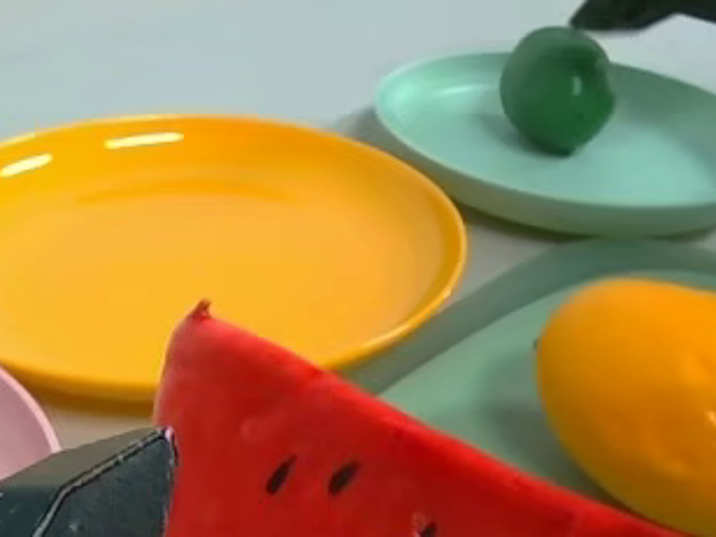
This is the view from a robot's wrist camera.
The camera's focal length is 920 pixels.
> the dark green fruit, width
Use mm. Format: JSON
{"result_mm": 53}
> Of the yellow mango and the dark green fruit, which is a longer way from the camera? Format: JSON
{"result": "dark green fruit"}
